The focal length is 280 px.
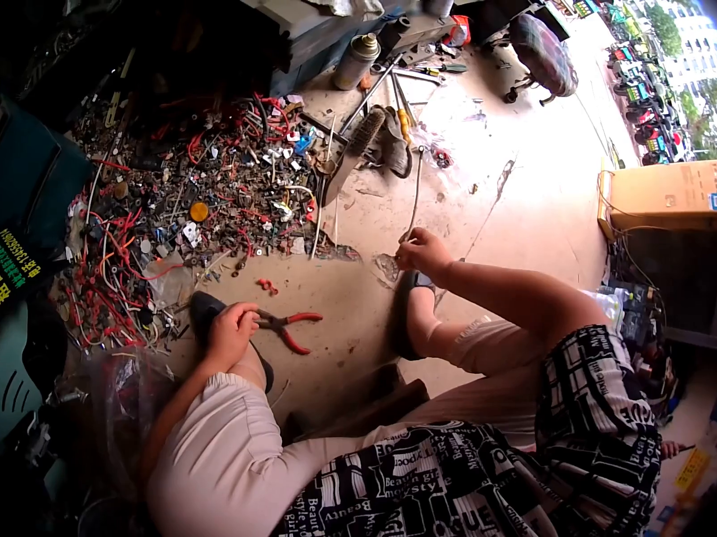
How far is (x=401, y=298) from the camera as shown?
629mm

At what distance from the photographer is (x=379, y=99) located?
0.57 meters

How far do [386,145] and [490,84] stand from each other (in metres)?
0.54

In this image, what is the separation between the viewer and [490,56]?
69.1cm

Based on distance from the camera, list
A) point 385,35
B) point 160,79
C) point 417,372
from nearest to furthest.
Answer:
point 160,79, point 385,35, point 417,372

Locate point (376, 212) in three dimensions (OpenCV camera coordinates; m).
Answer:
(0.040, -0.124, 0.601)

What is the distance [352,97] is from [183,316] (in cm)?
61.5

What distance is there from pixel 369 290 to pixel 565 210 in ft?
2.99

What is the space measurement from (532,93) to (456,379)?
1.12m

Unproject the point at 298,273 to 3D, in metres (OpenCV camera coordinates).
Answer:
(-0.122, 0.010, 0.559)

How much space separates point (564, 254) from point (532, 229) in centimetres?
28.7

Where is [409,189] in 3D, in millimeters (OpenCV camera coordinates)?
(118, -185, 622)

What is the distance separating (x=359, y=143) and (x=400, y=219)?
0.20 m

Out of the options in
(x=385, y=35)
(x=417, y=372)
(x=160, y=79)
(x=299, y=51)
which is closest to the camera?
(x=299, y=51)

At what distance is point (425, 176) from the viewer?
62.6cm

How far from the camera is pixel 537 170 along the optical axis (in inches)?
31.26

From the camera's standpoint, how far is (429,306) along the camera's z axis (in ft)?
1.91

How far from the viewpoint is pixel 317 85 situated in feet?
1.73

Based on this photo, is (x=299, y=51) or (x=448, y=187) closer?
(x=299, y=51)

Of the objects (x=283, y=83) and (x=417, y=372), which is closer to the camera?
(x=283, y=83)

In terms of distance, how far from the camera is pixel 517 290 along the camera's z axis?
0.31 metres

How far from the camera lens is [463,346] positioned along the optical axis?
44.6 cm

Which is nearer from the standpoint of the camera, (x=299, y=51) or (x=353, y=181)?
(x=299, y=51)
